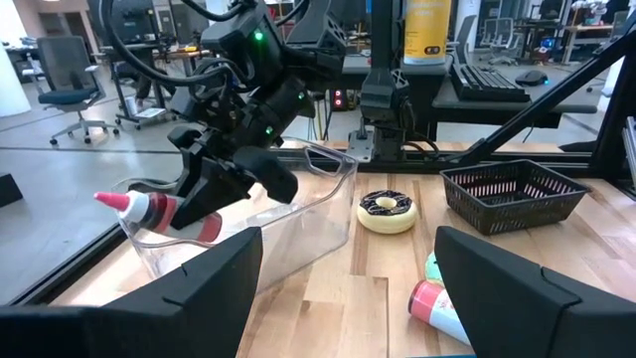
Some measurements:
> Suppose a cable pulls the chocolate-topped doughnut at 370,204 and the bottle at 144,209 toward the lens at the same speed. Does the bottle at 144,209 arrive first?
yes
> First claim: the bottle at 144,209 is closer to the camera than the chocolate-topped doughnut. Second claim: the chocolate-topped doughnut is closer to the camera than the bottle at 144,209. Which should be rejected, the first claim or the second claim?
the second claim
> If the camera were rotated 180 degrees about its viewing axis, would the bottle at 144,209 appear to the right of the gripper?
yes
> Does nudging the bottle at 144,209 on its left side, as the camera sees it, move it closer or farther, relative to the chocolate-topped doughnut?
closer
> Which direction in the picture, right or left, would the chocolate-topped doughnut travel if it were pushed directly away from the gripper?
right
